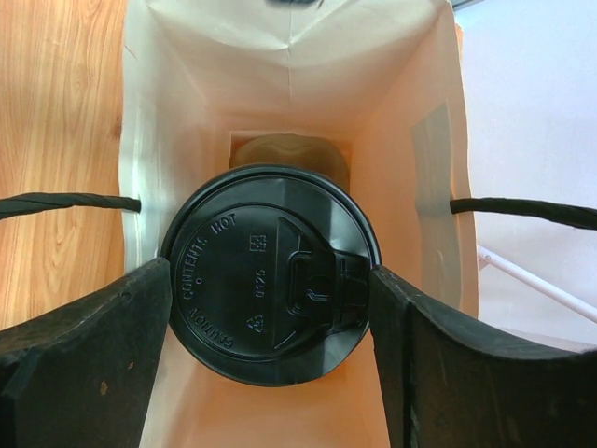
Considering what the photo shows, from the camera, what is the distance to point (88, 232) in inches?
11.84

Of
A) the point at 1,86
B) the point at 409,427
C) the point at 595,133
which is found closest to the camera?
the point at 409,427

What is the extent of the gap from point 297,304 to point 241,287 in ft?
0.071

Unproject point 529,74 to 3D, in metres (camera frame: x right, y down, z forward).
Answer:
(0.375, -0.244, 0.658)

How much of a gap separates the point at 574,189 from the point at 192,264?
25.20 inches

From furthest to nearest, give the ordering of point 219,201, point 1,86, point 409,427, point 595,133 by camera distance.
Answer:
point 595,133
point 1,86
point 219,201
point 409,427

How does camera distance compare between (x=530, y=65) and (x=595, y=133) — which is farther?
(x=530, y=65)

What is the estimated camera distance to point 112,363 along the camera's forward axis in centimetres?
9.7

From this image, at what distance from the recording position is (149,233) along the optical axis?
6.02 inches

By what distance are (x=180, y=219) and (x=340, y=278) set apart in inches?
2.49

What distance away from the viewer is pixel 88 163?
0.300 m

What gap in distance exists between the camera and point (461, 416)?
0.069 m

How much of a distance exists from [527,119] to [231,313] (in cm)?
67.3

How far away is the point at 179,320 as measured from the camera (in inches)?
5.78

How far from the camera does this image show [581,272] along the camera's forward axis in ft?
1.924

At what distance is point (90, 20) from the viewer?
29.9 cm

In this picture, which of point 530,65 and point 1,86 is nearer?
point 1,86

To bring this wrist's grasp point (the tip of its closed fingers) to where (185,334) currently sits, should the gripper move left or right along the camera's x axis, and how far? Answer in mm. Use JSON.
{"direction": "left", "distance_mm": 31}

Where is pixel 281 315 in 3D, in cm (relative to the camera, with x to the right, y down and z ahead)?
(-0.7, 3.4, 14.9)

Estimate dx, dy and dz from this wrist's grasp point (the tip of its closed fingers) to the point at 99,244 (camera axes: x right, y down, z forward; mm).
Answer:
(-145, -1, 158)

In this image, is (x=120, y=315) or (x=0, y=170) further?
(x=0, y=170)

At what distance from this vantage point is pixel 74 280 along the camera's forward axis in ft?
0.966

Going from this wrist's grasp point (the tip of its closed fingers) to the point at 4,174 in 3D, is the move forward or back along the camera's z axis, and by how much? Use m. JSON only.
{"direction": "forward", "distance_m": 0.113}

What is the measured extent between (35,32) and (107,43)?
1.96 inches

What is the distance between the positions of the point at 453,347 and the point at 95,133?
0.310 metres

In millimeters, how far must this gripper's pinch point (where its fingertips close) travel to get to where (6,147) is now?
230

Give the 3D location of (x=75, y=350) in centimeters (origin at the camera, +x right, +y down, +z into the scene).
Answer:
(-4.6, 2.6, 8.0)
